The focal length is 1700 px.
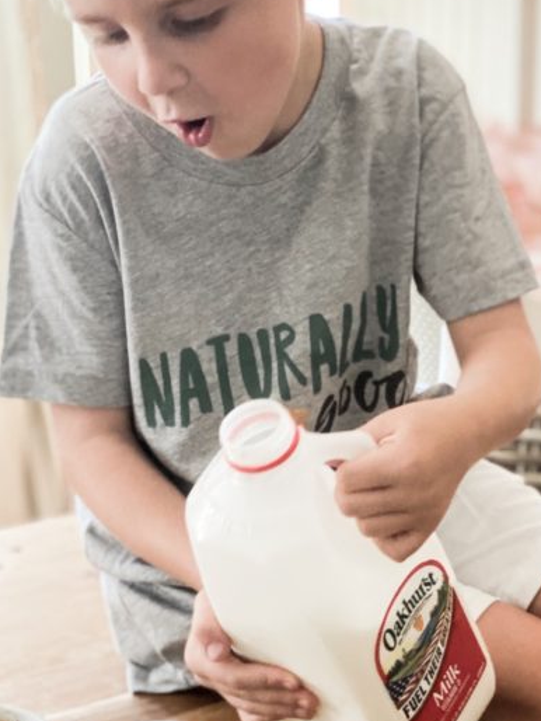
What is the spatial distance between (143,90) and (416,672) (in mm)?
389

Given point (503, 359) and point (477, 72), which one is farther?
point (477, 72)

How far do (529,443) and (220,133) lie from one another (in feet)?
1.91

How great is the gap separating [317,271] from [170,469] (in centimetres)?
19

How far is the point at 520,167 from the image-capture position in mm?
2545

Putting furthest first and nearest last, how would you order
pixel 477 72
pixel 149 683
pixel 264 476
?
pixel 477 72 → pixel 149 683 → pixel 264 476

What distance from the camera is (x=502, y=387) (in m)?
1.15

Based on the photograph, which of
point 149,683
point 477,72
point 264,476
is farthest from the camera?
point 477,72

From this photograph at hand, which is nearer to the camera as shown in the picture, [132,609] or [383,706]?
[383,706]

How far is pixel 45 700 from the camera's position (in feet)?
4.08

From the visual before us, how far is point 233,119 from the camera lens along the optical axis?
1112 millimetres

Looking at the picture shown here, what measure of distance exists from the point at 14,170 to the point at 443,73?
4.70ft

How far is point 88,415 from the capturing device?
125 centimetres

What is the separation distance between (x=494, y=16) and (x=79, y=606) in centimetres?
174

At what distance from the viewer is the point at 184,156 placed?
124cm

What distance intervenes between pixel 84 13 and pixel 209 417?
0.33m

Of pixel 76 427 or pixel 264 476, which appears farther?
pixel 76 427

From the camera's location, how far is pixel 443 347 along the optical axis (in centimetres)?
141

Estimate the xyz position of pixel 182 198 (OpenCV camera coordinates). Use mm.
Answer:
(-63, -117, 1242)

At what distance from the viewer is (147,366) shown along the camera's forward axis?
1.24 metres

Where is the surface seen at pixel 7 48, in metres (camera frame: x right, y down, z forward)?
(-0.39, -0.46, 2.56)

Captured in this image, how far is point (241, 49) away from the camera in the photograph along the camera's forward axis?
1.08m

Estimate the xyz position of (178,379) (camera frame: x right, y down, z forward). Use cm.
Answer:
(-7, 1, 124)
